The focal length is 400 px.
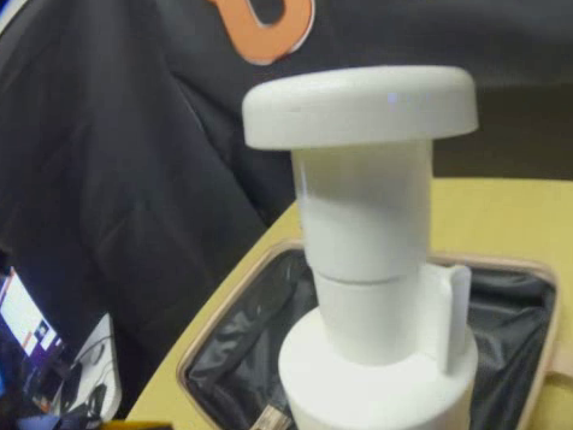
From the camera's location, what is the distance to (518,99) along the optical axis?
0.514 m

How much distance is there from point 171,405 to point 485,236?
21.23 inches

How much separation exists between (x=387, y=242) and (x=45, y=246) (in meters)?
1.099

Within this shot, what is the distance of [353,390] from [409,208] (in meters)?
0.044

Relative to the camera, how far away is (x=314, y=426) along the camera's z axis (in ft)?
0.256

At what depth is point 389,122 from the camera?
2.20 inches

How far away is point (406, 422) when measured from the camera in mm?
66

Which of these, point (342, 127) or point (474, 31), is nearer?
point (342, 127)

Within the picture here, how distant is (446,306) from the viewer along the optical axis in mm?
69

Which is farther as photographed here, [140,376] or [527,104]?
[140,376]

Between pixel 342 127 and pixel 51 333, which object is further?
pixel 51 333

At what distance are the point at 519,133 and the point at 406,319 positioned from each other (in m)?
0.607

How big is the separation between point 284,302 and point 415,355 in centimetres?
47.5

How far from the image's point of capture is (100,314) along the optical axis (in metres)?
1.035

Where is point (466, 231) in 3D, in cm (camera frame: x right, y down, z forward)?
(24.8, 2.0, 51.0)

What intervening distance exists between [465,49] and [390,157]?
56.2 cm

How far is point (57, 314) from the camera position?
38.54 inches

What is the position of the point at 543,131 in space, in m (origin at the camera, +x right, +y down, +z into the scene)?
(0.392, -0.174, 0.528)

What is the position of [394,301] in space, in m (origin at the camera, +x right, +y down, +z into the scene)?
(0.020, 0.018, 0.069)

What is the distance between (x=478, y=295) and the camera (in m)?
0.375

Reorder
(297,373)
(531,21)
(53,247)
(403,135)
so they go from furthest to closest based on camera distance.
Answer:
(53,247), (531,21), (297,373), (403,135)

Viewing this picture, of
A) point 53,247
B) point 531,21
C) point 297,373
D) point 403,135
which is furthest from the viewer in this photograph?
point 53,247

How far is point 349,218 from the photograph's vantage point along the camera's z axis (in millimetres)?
66
